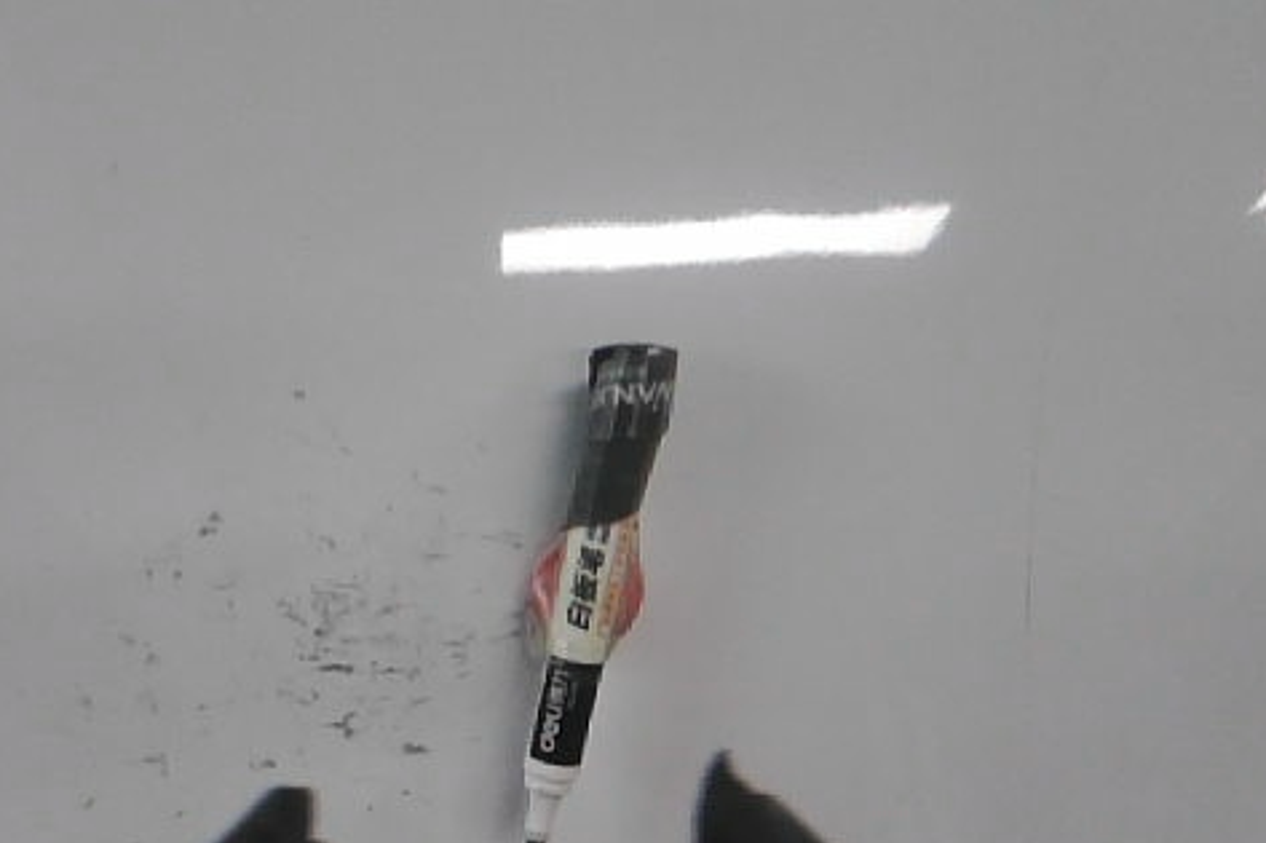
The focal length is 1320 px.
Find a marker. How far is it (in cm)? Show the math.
Location: (587, 584)
Edges: (548, 841), (625, 346)
Apparent size = sqrt((625 - 548)^2 + (841 - 346)^2) = 501 px
Physical size: about 12.7 cm
Distance from the camera = focal length * physical size / apparent size = 1320 * 12.7 / 501 = 33.5 cm
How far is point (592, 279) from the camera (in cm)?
33.3
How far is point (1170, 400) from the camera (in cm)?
34.8
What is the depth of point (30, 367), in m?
0.329
